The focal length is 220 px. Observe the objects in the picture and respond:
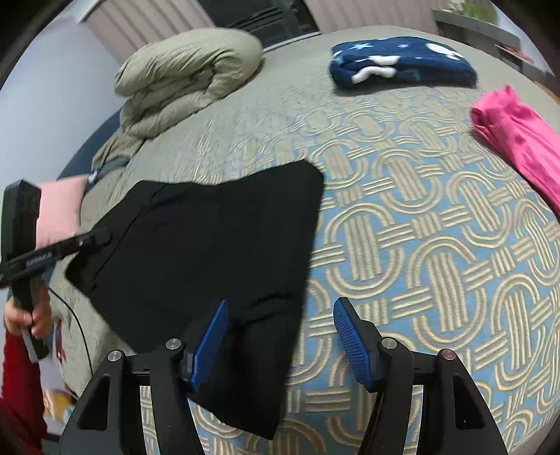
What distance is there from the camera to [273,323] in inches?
5.94

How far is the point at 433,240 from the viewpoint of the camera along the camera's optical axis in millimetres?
139

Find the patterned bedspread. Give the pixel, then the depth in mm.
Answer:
(420, 245), 143 mm

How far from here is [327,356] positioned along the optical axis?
0.444 ft

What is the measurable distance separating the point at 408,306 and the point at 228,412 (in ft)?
0.504

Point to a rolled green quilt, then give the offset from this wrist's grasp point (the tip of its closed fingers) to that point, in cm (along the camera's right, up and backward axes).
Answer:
(186, 77), offset (-33.6, 61.9, -39.9)

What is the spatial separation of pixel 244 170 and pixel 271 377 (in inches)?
10.42

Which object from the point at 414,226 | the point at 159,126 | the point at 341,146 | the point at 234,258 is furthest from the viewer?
the point at 159,126

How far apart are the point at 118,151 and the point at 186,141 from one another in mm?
486

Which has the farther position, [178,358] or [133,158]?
[133,158]

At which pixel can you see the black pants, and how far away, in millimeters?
[217, 252], 202 millimeters

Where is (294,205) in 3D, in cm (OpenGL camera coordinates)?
(1.2, 3.6, -20.0)

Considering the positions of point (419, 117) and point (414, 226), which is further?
point (419, 117)

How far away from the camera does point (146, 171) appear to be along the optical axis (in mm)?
520

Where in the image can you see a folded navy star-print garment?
[403,65]

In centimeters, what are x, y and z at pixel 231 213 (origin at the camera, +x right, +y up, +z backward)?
(-5.3, 3.2, -22.2)

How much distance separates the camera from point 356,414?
104 millimetres

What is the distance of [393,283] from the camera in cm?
14.1

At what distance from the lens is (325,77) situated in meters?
0.371

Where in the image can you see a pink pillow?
(60, 210)

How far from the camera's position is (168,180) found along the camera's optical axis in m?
0.406

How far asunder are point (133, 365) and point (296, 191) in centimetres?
19.3
